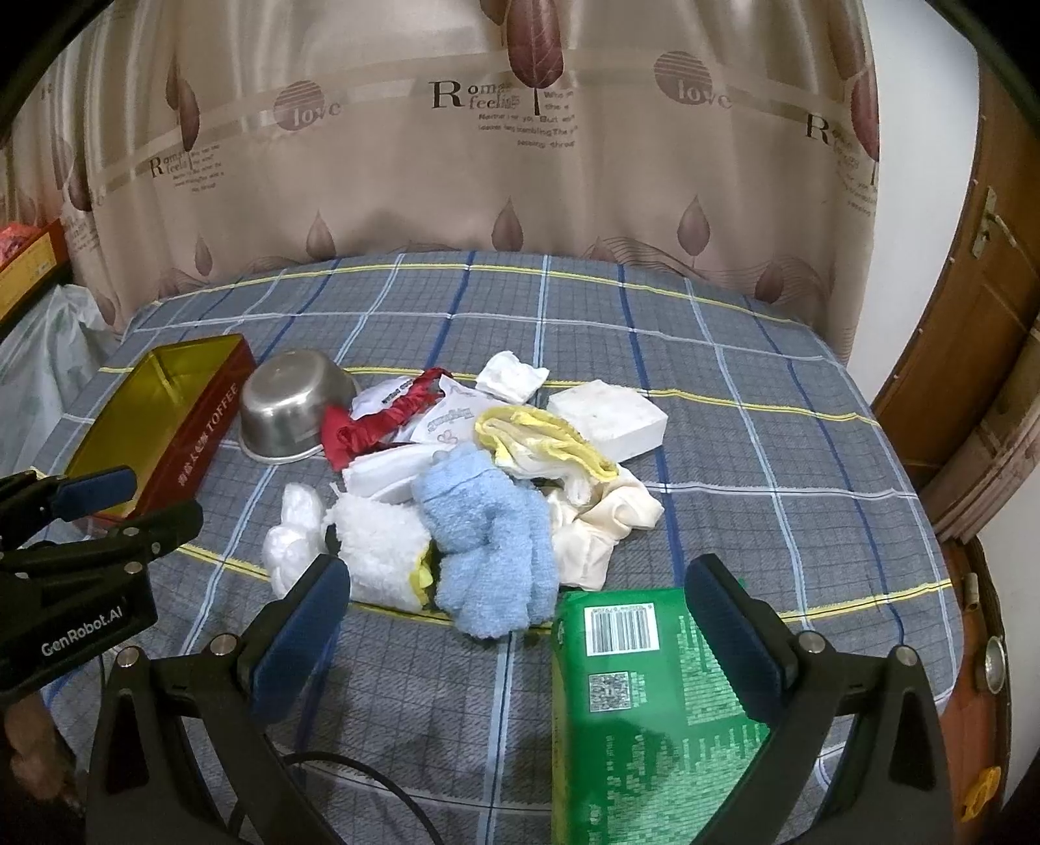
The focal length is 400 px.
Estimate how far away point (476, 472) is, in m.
0.210
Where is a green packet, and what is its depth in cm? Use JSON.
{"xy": [655, 738], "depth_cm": 11.8}
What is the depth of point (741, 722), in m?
0.117
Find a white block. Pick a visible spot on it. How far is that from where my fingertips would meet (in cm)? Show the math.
Where the fingertips would meet: pixel (521, 552), depth ≈ 12.9 cm
White block: pixel (619, 420), depth ≈ 28.5 cm
Ahead = object depth − fingertip depth = 28.5 − 12.9 = 15.6 cm
Right of the fingertips ≈ 7.3 cm
Down from the fingertips ≈ -5.2 cm
Distance = √(ahead² + right² + down²) = √(15.6² + 7.3² + (-5.2)²) = 18.0 cm
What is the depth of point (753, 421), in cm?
34.1
